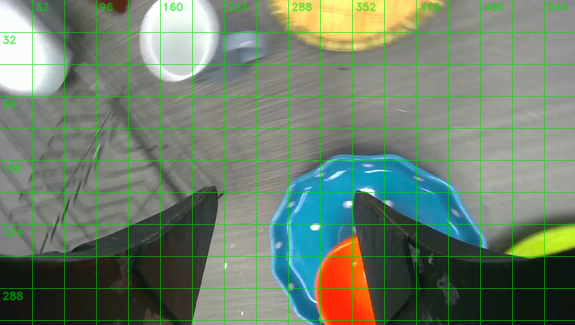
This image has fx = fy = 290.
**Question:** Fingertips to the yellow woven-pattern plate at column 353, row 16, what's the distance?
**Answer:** 196 mm

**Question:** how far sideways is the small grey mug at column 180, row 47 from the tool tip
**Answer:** left 90 mm

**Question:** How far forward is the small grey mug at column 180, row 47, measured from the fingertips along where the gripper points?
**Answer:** 151 mm

